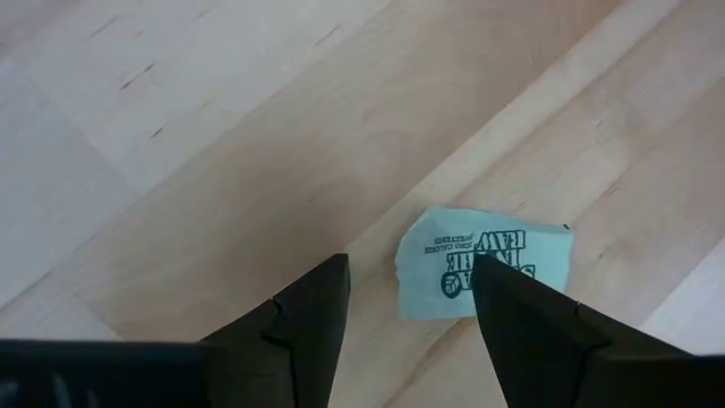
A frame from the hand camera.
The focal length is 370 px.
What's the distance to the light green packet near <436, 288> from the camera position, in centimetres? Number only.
10.8
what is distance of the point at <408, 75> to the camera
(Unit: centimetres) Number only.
10.5
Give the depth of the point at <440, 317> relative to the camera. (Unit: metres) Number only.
0.110
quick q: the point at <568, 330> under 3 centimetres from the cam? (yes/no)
no
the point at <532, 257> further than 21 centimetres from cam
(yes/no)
no
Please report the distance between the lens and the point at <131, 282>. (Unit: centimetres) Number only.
9.1
